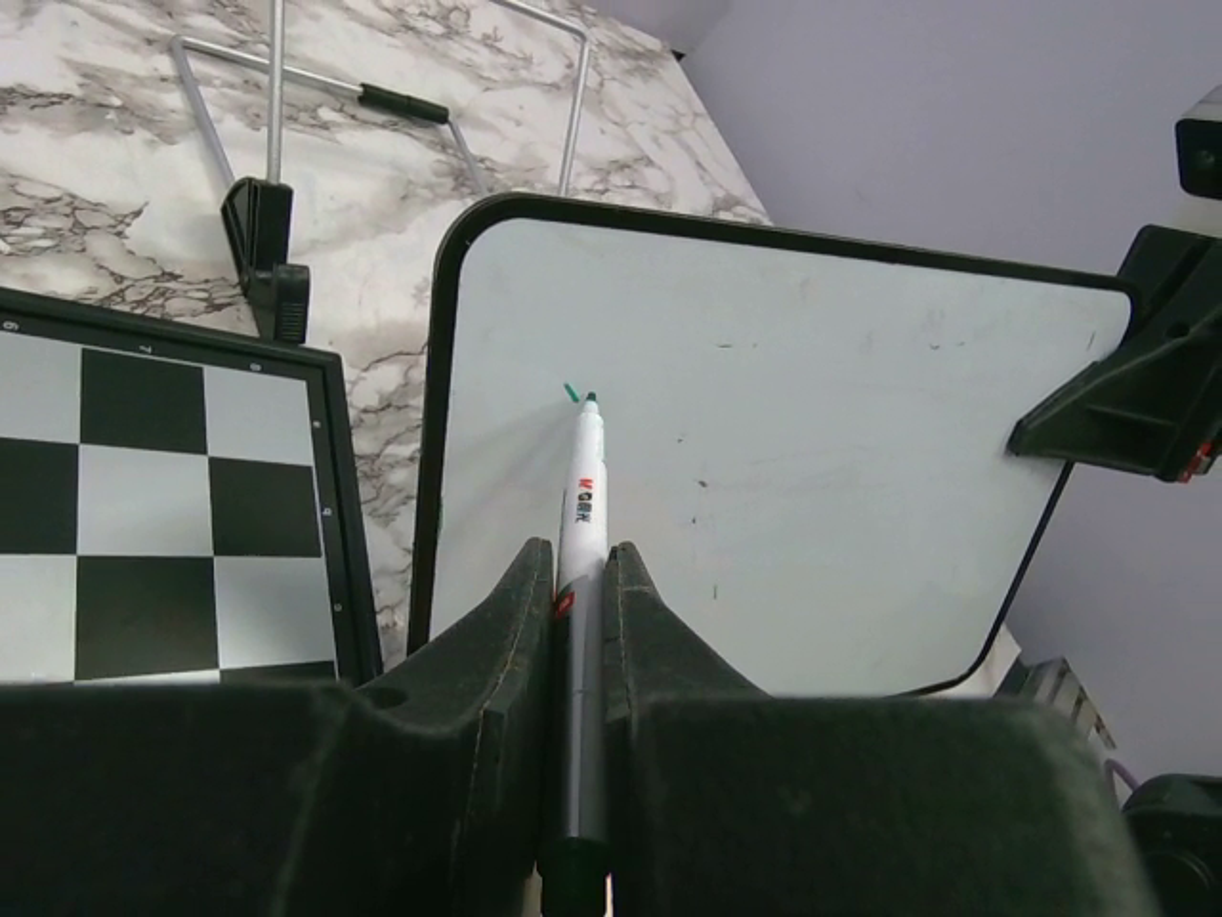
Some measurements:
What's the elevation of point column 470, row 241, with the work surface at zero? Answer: roughly 14.9 cm
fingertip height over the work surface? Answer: roughly 15.2 cm
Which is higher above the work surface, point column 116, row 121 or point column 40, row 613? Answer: point column 40, row 613
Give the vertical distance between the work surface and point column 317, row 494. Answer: roughly 2.0 cm
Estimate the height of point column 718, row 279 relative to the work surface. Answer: roughly 16.7 cm
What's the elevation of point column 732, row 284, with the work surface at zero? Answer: roughly 16.8 cm
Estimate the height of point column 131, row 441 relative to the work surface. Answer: roughly 2.1 cm
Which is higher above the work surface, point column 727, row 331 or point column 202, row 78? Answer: point column 727, row 331
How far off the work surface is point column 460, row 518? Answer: roughly 9.2 cm
